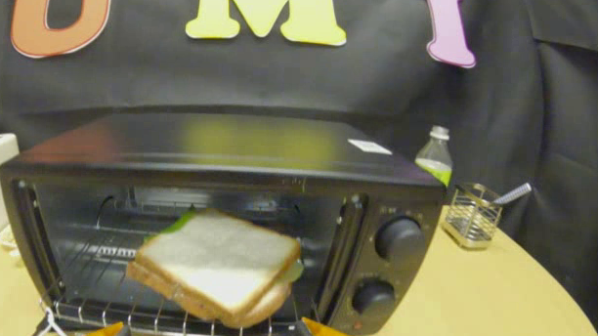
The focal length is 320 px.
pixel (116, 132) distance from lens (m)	0.25
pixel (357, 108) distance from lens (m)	0.65
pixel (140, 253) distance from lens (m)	0.22
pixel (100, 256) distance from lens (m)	0.27
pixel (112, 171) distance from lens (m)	0.17
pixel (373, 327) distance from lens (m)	0.25
